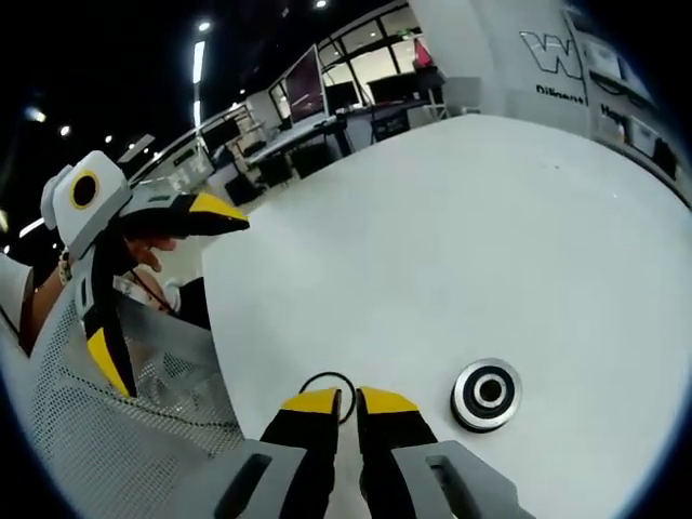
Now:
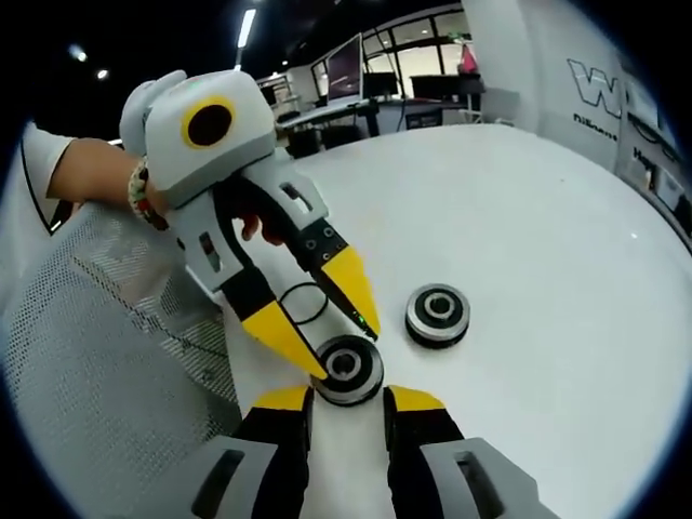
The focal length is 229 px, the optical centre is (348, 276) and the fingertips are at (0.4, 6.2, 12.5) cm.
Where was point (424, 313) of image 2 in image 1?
[473, 402]
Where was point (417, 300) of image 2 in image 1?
[466, 384]
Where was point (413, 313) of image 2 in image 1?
[462, 404]
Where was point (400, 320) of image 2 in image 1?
[445, 405]
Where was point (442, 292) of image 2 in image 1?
[491, 372]
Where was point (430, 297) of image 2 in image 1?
[480, 381]
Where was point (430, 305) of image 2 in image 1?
[480, 391]
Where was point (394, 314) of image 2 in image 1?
[438, 400]
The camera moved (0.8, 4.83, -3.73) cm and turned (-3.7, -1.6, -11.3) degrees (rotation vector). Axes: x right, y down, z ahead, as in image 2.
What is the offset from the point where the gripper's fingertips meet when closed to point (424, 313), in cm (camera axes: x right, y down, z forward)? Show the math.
Same point in image 1: (473, 402)
Lens distortion: too large to triangulate
Depth by eye ≈ 13.3 cm
Right of the camera ≈ 4.6 cm
Down from the camera ≈ 2.2 cm
From the fingertips = (right, down, depth) − fingertips = (4.6, 2.2, 13.3) − (0.4, 6.2, 12.5) = (4.2, -4.0, 0.8) cm
Would the fingertips close on that exact spot? no
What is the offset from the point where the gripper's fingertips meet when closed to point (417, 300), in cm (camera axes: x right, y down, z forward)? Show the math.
Same point in image 1: (466, 384)
Lens distortion: too large to triangulate
Depth by eye ≈ 14.2 cm
Right of the camera = (x − centre x) × depth / focal length = (417 − 348) × 14.2 / 229 = 4.3 cm
Down from the camera = (y − centre y) × depth / focal length = (300 − 276) × 14.2 / 229 = 1.5 cm
From the fingertips = (right, down, depth) − fingertips = (4.3, 1.5, 14.2) − (0.4, 6.2, 12.5) = (3.9, -4.7, 1.7) cm
Would the fingertips close on that exact spot? no
